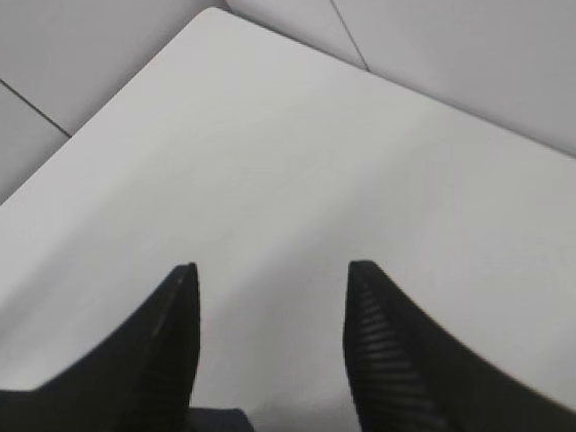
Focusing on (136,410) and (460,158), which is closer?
(136,410)

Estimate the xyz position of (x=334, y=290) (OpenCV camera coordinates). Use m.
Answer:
(0.030, 0.049, 0.335)

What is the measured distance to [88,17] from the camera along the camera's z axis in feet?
2.177

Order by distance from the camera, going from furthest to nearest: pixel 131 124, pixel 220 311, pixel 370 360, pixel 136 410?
pixel 131 124
pixel 220 311
pixel 370 360
pixel 136 410

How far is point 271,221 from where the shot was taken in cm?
40.4

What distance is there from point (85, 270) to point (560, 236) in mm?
421

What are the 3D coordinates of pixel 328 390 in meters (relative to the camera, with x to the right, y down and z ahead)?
(0.023, 0.101, 0.299)

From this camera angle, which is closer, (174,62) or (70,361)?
(70,361)

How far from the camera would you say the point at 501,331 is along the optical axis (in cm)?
26.6

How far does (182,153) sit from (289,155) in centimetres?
15.2

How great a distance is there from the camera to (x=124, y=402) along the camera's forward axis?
0.221 feet

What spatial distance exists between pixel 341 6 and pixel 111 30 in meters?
0.417

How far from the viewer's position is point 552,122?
0.291 metres

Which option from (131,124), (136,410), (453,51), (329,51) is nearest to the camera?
(136,410)

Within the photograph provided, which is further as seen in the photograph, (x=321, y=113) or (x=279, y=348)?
(x=321, y=113)

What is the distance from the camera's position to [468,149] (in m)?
0.338

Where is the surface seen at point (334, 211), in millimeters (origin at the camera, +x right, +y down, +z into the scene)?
(34, -3, 373)

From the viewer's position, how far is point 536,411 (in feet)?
0.217

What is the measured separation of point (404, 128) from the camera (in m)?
0.380

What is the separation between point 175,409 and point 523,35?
0.813 feet

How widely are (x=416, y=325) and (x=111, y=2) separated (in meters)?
0.705

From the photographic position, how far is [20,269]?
586 millimetres

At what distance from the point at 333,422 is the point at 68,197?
0.474 meters
